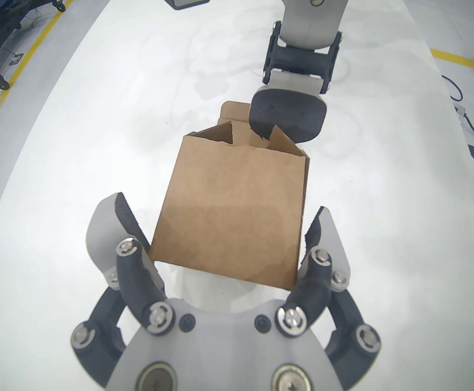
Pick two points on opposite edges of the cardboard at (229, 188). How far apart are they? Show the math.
True size ≈ 8.5 cm
Opposite edges: (172, 175), (303, 205)
Size in the image = √((303 - 172)² + (205 - 175)²) = 134 px
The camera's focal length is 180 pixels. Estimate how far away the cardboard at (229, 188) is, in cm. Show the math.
Distance from the camera = focal length × true size / size in the image = 180 × 8.5 / 134 = 11.4 cm
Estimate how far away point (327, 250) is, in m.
0.087
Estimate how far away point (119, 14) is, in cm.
28.2
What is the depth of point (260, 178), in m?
0.111
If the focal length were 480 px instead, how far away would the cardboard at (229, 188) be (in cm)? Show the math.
Distance from the camera = focal length × true size / size in the image = 480 × 8.5 / 134 = 30.4 cm
